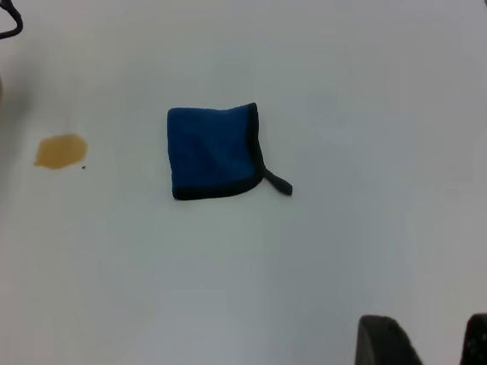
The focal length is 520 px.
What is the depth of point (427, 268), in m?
0.505
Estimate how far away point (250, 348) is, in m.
0.474
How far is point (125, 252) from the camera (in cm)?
53.4
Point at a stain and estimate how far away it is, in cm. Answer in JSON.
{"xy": [60, 152], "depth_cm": 60.8}
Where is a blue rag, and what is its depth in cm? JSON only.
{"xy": [214, 153], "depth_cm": 58.1}
